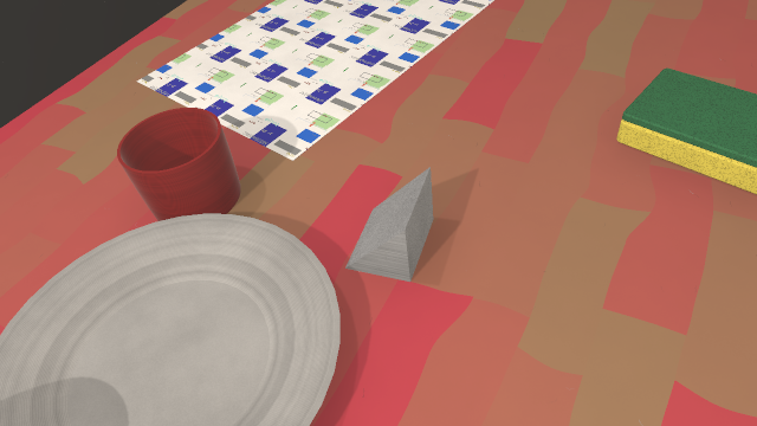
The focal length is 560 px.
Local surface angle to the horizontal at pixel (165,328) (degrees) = 0
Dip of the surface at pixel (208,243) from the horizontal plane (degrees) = 22
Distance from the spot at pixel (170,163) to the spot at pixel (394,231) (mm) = 194
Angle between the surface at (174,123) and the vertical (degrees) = 1
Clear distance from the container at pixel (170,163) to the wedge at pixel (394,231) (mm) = 96
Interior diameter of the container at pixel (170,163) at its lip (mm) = 63
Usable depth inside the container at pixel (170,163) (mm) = 50
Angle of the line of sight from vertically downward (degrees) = 44
